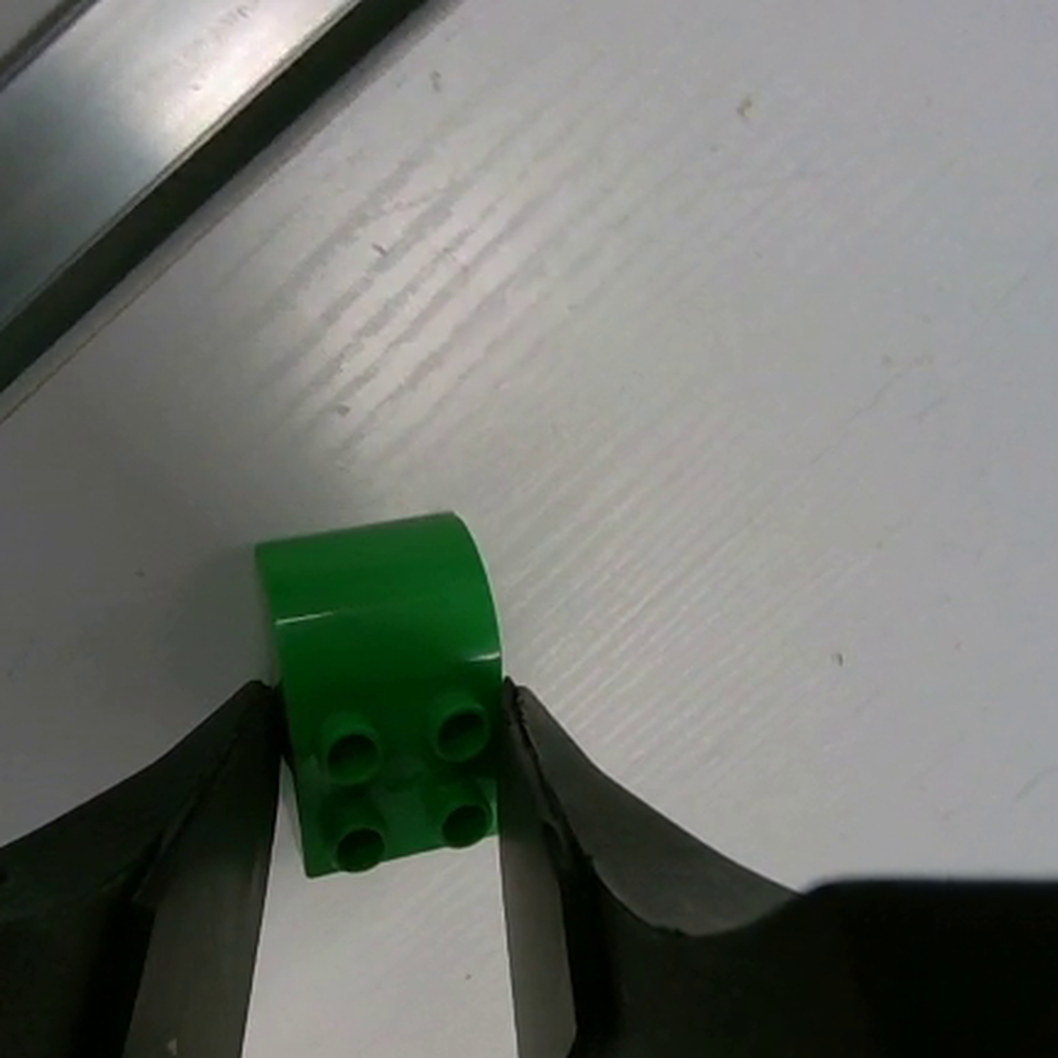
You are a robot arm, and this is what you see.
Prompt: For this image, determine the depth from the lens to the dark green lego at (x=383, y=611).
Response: The depth is 13.2cm.

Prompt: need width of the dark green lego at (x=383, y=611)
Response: It's about 3.0cm across.

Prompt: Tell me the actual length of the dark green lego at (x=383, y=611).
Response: 5.0cm or so.

